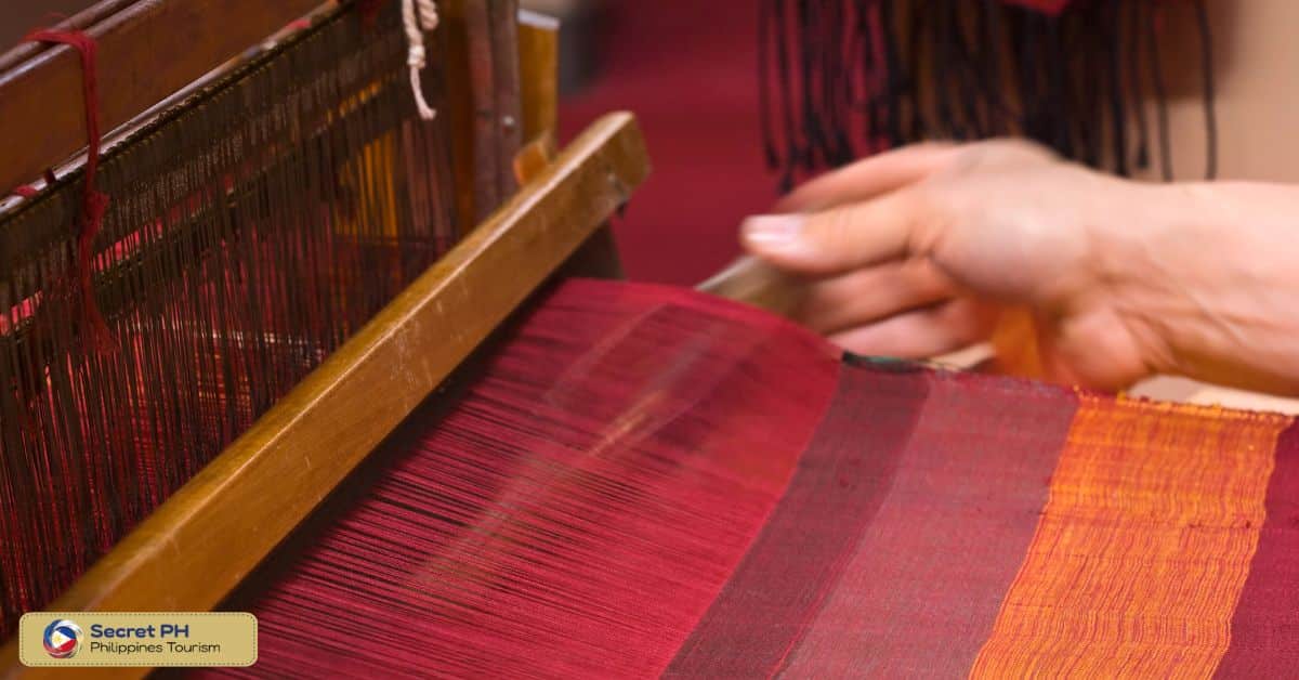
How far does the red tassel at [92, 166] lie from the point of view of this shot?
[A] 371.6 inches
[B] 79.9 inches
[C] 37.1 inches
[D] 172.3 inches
C
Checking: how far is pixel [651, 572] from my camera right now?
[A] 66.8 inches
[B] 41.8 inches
B
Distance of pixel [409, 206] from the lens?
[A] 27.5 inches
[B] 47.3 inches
B
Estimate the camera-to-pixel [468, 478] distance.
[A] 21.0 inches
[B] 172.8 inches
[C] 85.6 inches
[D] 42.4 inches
D
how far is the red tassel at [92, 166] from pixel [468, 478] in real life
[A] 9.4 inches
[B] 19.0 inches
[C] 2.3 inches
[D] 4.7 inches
A
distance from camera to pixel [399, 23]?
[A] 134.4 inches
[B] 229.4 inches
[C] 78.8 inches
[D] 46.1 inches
D
